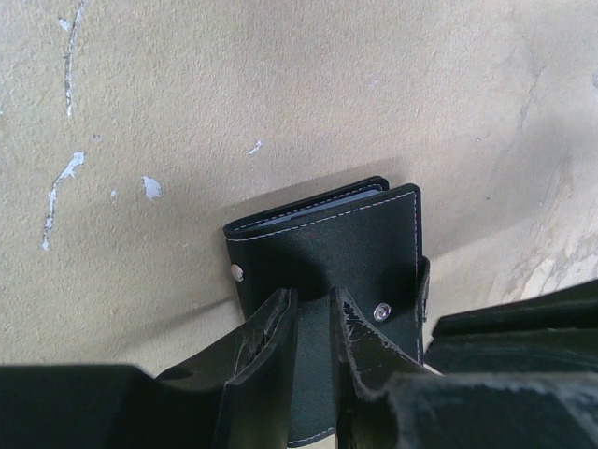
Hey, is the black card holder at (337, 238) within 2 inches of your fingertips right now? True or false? True
